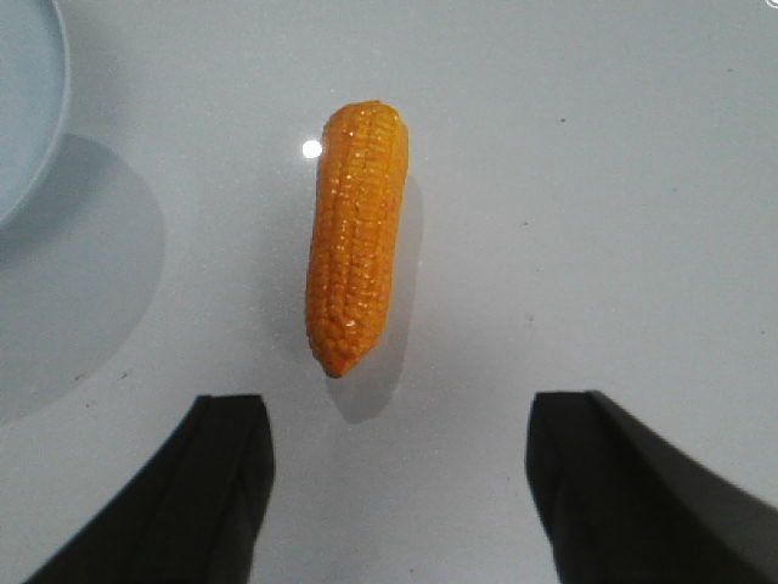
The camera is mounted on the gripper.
**Question:** Compared to the plate at pixel (33,41), is the corn more to the left or to the right in this photo?
**Answer:** right

**Question:** Is the corn less than 0.02 m wide from edge to edge?
**Answer:** No.

**Question:** To drag the plate at pixel (33,41) across to the corn, does it go up or down in the image?
**Answer:** down

